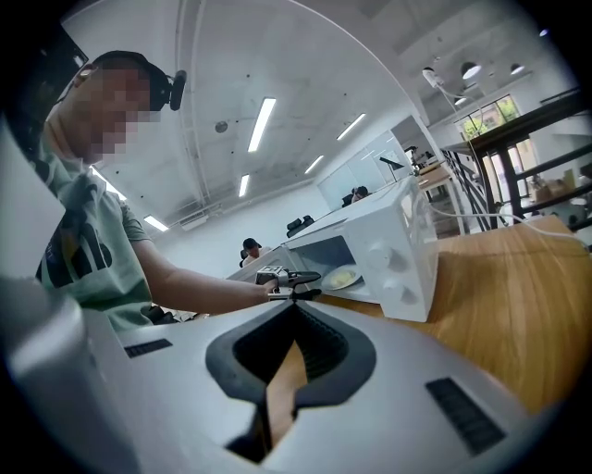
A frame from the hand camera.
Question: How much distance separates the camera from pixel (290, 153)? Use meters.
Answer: Looks like 5.06 meters.

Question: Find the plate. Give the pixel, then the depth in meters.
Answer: (344, 277), 0.46 meters

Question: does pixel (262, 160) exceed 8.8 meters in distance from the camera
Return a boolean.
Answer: false

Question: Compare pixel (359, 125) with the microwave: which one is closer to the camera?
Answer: The microwave is nearer.

